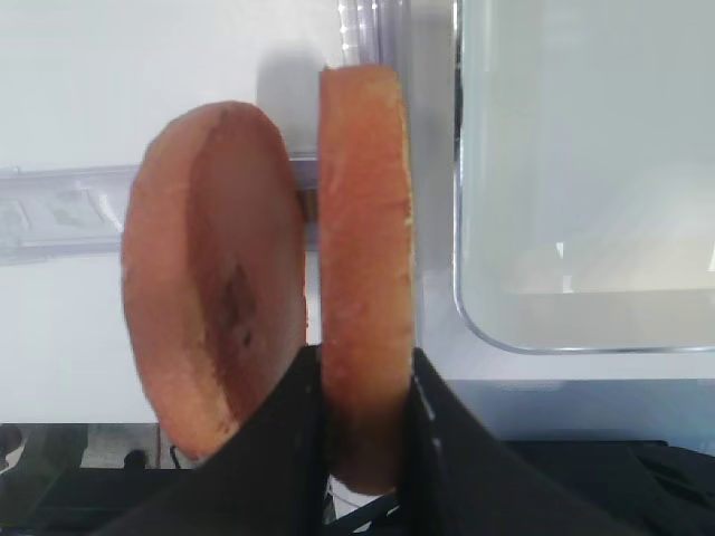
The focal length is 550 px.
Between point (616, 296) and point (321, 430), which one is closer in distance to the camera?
point (321, 430)

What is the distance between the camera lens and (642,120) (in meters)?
0.180

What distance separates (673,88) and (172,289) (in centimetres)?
16.2

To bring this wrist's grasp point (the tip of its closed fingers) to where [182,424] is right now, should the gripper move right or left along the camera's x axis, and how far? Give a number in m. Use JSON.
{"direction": "left", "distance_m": 0.040}

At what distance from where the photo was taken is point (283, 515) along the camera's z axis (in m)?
0.060

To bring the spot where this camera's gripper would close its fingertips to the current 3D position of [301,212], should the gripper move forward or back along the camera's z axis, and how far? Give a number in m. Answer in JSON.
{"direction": "forward", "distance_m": 0.075}

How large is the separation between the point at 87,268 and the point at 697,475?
48.4cm

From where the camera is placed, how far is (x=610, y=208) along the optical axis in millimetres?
196

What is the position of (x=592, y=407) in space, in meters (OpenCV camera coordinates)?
(0.218, 0.153, 0.515)

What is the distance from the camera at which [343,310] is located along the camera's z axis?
0.298ft

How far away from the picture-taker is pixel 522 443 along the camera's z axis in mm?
533

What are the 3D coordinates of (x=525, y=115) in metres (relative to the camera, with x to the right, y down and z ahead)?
(0.055, -0.043, 0.183)

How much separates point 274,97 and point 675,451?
49.7 centimetres

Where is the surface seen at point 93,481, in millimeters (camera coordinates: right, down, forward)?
(-143, 129, 297)

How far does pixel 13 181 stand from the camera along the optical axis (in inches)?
8.32

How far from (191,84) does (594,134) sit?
0.137 m

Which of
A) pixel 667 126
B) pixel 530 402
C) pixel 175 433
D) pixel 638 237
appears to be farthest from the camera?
pixel 530 402

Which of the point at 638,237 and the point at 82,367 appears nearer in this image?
the point at 638,237

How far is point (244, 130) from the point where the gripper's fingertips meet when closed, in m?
0.068

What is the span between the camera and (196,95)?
19.0 centimetres

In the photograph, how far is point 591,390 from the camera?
1.662 ft

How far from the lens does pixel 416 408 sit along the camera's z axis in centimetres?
9.1

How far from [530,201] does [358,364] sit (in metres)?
0.128

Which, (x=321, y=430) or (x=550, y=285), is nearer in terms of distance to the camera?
(x=321, y=430)

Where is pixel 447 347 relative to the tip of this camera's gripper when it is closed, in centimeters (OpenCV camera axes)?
(3.7, 1.7, 11.2)

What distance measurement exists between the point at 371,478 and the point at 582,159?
0.449ft

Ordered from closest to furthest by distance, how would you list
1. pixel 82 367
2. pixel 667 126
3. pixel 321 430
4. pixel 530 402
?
pixel 321 430
pixel 667 126
pixel 82 367
pixel 530 402
